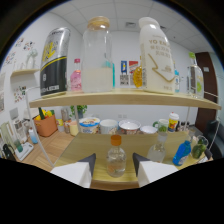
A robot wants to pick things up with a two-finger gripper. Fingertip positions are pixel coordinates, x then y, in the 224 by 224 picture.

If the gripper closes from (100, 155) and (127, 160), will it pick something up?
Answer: No

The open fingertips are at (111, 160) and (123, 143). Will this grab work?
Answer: Yes

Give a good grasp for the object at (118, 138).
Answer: [[103, 147], [129, 152]]

